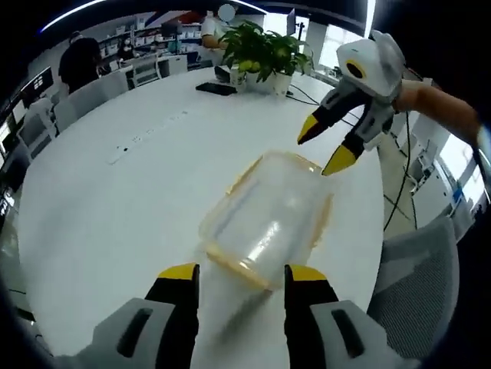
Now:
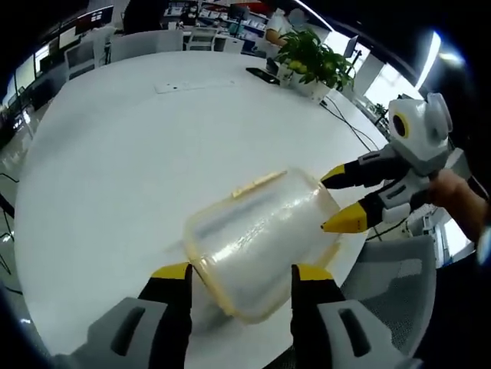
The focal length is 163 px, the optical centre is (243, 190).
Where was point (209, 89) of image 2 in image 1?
[163, 134]
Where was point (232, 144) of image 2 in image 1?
[211, 204]
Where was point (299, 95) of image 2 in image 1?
[262, 96]
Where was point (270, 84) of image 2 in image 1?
[227, 97]
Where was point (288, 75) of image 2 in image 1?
[241, 78]
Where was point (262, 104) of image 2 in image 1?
[227, 127]
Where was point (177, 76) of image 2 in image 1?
[126, 129]
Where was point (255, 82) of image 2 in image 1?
[212, 100]
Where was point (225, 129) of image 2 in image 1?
[198, 185]
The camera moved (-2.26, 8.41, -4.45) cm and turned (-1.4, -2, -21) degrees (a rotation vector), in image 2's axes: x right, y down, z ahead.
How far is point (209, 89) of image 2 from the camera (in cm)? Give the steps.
Same point in image 1: (163, 134)
Lens distortion: too large to triangulate
Estimated depth ≈ 39.6 cm
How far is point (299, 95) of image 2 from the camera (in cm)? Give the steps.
Same point in image 1: (262, 96)
Lens distortion: too large to triangulate
Estimated depth ≈ 61.7 cm
